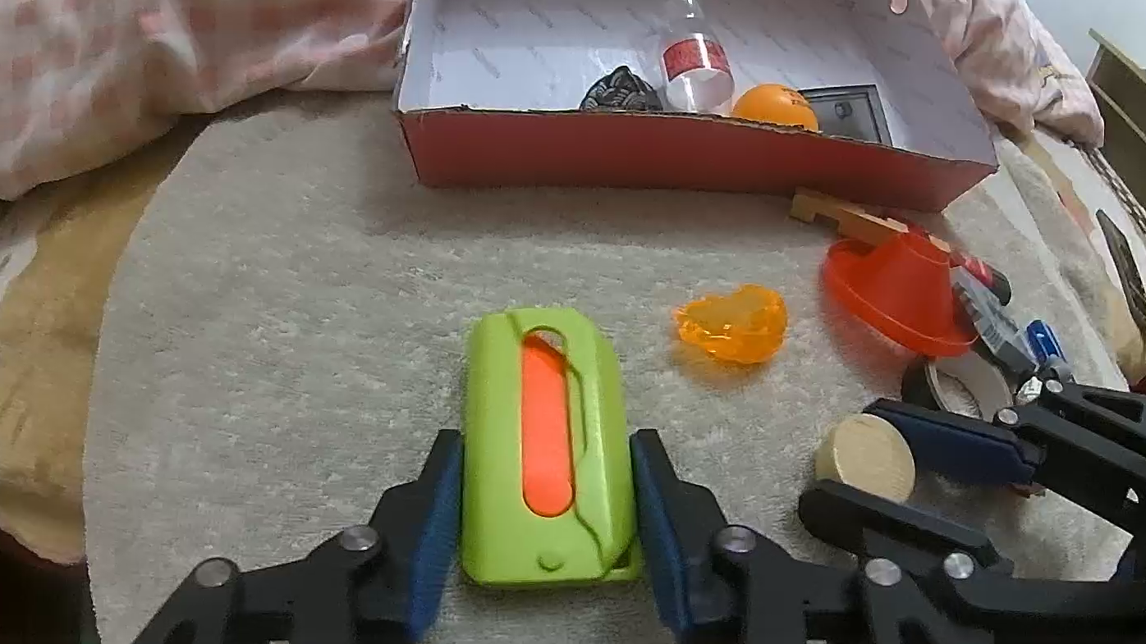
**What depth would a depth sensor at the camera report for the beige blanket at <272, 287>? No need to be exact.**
155 millimeters

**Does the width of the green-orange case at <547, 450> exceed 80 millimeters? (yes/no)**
No

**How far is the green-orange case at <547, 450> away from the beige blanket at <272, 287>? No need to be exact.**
112 millimeters

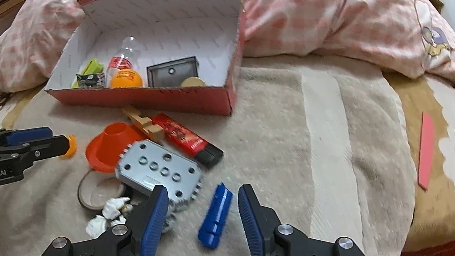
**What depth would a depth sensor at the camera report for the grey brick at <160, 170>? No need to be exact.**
157 millimeters

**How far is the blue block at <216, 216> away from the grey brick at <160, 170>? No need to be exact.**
56 millimeters

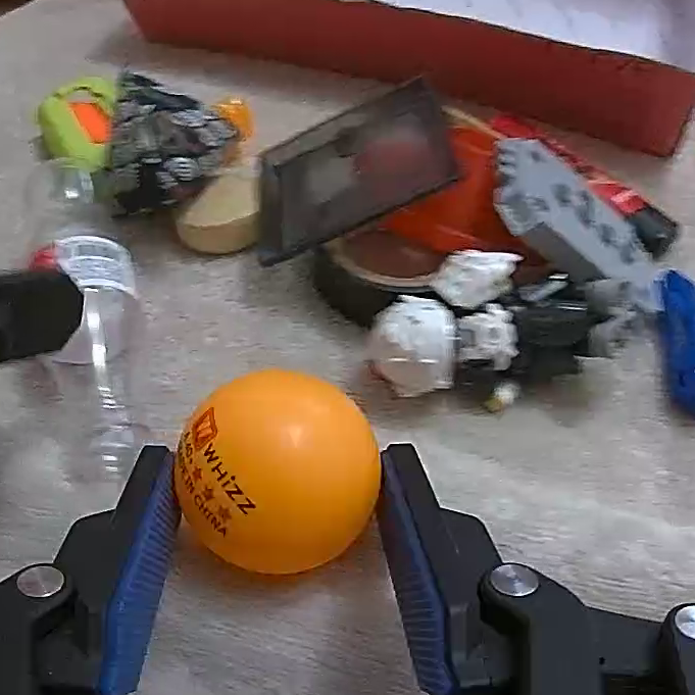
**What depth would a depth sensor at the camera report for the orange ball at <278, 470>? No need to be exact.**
100 millimeters

